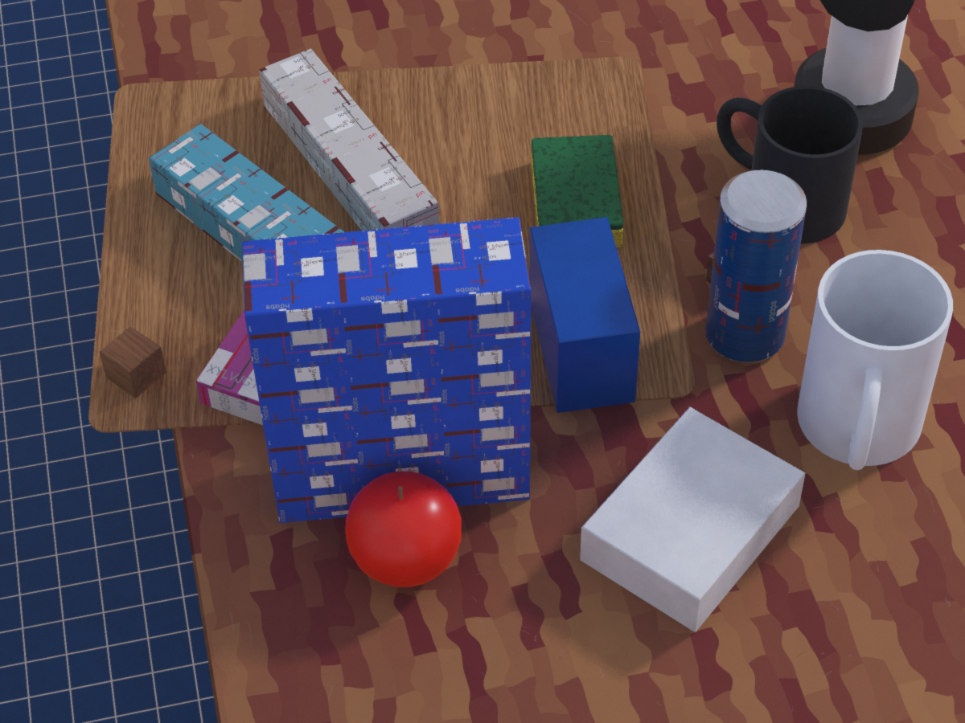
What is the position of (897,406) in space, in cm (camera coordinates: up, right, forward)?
(-2.7, 25.3, 118.5)

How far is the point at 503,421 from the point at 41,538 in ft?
3.738

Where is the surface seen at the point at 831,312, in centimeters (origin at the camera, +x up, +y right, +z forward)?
(3.1, 21.9, 122.0)

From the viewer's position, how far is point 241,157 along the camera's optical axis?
53.54 inches

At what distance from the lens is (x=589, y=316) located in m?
1.216

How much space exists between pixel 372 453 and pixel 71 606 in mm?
1037

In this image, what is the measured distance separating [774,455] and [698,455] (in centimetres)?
4.7

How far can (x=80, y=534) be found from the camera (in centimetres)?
216.4

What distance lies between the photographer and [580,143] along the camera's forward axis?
138.1 cm

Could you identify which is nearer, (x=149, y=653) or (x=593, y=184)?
(x=593, y=184)

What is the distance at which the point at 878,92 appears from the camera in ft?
4.540

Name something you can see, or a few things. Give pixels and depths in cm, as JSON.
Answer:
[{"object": "block", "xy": [133, 361], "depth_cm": 125.5}, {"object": "can", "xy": [754, 265], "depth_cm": 120.7}]

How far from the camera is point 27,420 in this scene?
2.268 meters

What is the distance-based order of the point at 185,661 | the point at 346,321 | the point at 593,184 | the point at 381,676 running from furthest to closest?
the point at 185,661
the point at 593,184
the point at 381,676
the point at 346,321

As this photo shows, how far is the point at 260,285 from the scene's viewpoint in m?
1.069

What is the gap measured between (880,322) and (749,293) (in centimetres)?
8.8

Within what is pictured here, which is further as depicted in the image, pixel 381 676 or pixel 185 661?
pixel 185 661

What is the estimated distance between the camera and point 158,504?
2189 millimetres
